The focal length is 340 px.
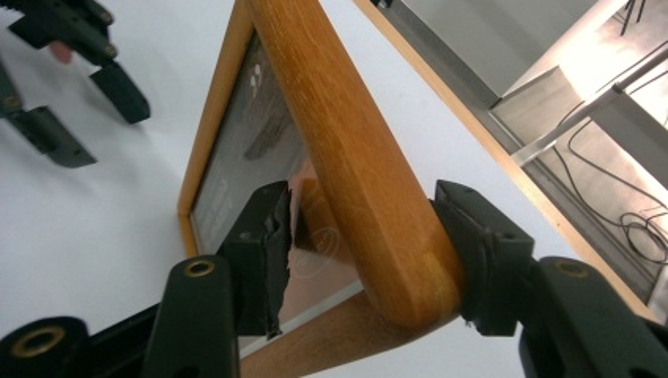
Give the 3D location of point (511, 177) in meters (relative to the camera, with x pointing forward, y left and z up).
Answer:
(0.388, -0.202, 0.013)

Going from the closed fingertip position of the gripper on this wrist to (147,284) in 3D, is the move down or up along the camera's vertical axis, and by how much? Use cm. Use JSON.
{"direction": "down", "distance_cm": 5.1}

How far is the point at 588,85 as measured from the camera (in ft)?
7.457

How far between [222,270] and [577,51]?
3.225 meters

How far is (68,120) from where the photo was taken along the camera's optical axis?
9.38 inches

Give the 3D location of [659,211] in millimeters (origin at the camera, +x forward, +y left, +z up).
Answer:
(1932, -1850, -132)

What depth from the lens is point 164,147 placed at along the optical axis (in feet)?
0.836

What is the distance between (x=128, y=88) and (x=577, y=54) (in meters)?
3.106

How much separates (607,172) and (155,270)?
240.8cm

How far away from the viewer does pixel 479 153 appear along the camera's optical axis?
38.8cm

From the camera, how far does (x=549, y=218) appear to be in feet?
1.264

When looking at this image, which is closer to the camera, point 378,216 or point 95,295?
point 378,216

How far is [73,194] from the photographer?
8.49 inches

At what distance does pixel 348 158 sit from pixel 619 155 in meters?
2.677

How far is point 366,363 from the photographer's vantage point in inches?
8.98

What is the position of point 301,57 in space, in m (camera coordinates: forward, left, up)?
(0.090, 0.008, 0.034)

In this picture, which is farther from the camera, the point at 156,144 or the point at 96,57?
the point at 156,144

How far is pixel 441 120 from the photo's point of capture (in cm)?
39.2

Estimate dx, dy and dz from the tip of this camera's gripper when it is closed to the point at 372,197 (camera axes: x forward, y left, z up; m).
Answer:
(-0.036, 0.000, 0.005)

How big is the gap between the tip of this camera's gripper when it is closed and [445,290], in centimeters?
4.6

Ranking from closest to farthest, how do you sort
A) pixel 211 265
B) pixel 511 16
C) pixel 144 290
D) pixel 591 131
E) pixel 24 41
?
1. pixel 211 265
2. pixel 144 290
3. pixel 24 41
4. pixel 511 16
5. pixel 591 131

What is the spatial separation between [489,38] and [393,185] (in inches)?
70.66

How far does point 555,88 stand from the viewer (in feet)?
7.038

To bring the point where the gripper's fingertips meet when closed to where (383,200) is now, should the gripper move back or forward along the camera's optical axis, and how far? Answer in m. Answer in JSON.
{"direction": "back", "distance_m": 0.036}

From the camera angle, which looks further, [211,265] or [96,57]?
[96,57]

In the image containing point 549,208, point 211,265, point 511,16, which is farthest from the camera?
point 511,16

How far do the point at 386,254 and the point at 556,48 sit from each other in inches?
73.33
